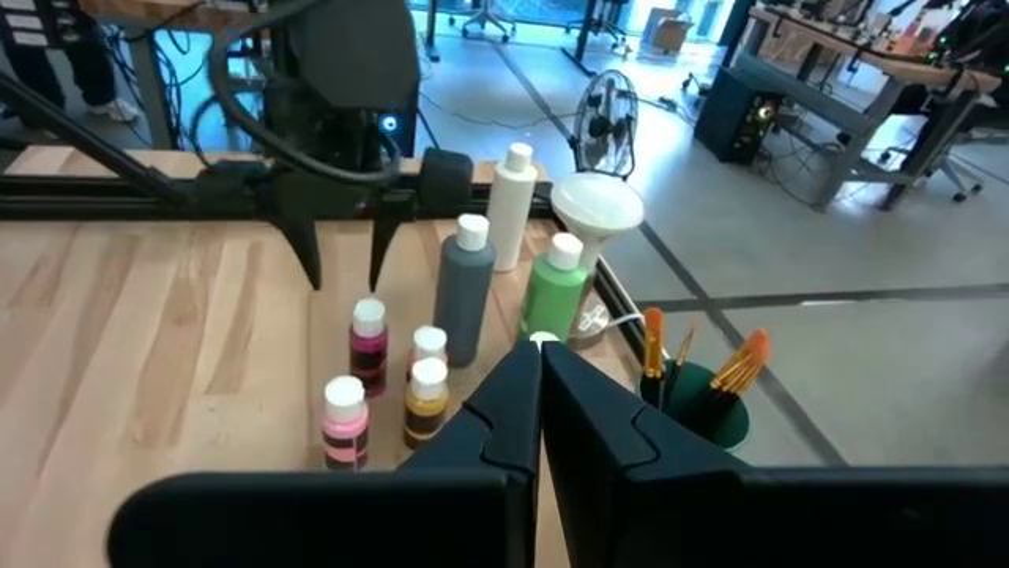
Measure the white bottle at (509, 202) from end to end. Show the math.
Physical size ≈ 16.3 cm
Edge pixels: (495, 270), (522, 143)
Apparent size = √((522 − 495)² + (270 − 143)²) = 130 px
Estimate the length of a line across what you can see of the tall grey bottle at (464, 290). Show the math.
Physical size ≈ 4.5 cm
Edge pixels: (438, 287), (486, 293)
Apparent size = √((486 − 438)² + (293 − 287)²) = 48 px
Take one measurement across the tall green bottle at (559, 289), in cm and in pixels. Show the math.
Physical size ≈ 4.9 cm
Edge pixels: (528, 281), (581, 296)
Apparent size = √((581 − 528)² + (296 − 281)²) = 55 px
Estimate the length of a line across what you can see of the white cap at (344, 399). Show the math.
Physical size ≈ 3.2 cm
Edge pixels: (344, 376), (344, 422)
Apparent size = 422 − 376 = 46 px
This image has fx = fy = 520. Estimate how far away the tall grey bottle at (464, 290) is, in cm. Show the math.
Distance = focal length × physical size ÷ apparent size = 520 × 4.5 ÷ 48 = 48.8 cm
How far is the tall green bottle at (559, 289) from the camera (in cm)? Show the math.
Distance = focal length × physical size ÷ apparent size = 520 × 4.9 ÷ 55 = 46.3 cm
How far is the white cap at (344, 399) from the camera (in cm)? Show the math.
Distance = focal length × physical size ÷ apparent size = 520 × 3.2 ÷ 46 = 36.2 cm
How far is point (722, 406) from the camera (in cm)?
39.4
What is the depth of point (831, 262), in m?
2.531
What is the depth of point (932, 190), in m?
3.492
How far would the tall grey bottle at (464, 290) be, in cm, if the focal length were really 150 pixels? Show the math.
Distance = focal length × physical size ÷ apparent size = 150 × 4.5 ÷ 48 = 14.1 cm
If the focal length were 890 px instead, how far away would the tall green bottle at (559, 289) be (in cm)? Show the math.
Distance = focal length × physical size ÷ apparent size = 890 × 4.9 ÷ 55 = 79.3 cm
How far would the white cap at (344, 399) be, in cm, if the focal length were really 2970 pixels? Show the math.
Distance = focal length × physical size ÷ apparent size = 2970 × 3.2 ÷ 46 = 206.6 cm
